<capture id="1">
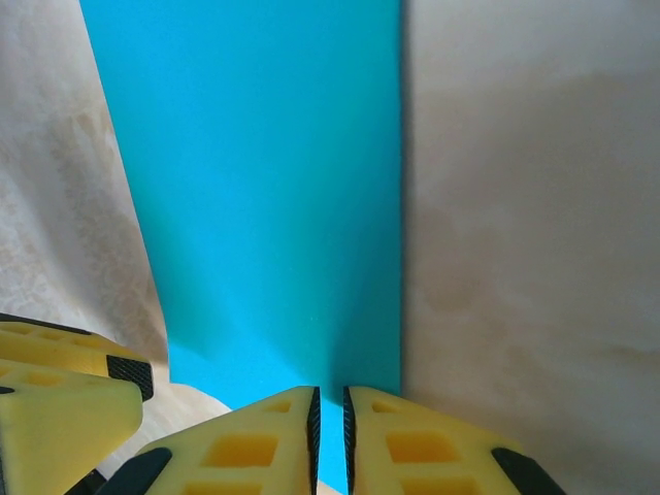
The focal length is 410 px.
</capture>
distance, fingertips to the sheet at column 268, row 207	0.05 m
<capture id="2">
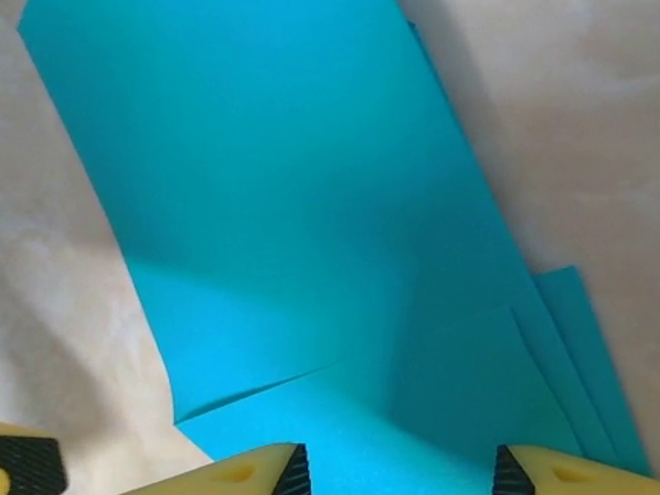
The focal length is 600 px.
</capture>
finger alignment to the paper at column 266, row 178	left: 0.03 m; up: 0.04 m
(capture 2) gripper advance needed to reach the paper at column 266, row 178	0.03 m
